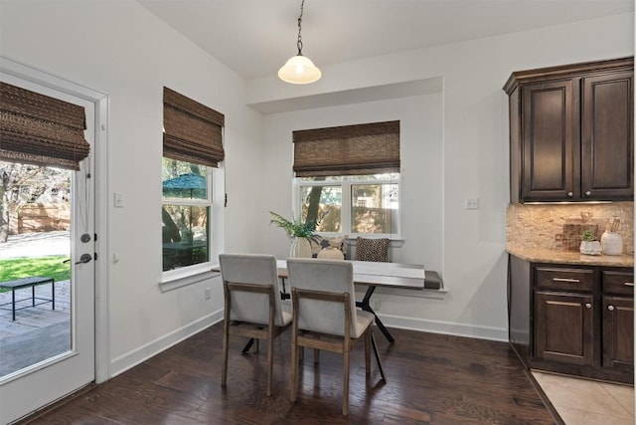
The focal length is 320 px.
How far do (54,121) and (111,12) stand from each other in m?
1.01

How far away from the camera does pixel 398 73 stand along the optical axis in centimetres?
338

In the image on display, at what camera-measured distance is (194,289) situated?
3.28 meters

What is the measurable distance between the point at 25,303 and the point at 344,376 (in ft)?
6.77

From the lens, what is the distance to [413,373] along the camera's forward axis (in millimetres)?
2459

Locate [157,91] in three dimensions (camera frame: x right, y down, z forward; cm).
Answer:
(-144, -109, 283)

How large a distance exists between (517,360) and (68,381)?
344cm

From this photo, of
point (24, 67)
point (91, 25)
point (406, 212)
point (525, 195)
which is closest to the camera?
point (24, 67)

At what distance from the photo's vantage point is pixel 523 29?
2959 mm

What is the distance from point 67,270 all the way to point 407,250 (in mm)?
3248

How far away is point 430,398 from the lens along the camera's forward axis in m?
2.14

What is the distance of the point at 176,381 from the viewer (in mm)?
2352

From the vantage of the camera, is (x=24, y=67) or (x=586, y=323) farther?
(x=586, y=323)

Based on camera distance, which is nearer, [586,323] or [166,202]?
[586,323]

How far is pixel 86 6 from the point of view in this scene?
88.0 inches

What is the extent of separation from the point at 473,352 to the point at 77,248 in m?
3.31

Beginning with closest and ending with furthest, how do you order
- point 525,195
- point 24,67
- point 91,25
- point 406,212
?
point 24,67 → point 91,25 → point 525,195 → point 406,212

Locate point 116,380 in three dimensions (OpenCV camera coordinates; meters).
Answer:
(-1.51, 1.26, 2.37)

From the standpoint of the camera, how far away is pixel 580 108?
8.43 feet

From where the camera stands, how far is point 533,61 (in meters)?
2.98

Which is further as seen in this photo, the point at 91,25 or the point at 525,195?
the point at 525,195

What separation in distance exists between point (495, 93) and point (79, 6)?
3.51 meters

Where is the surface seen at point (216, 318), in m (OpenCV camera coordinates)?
(-1.15, 1.20, 3.58)
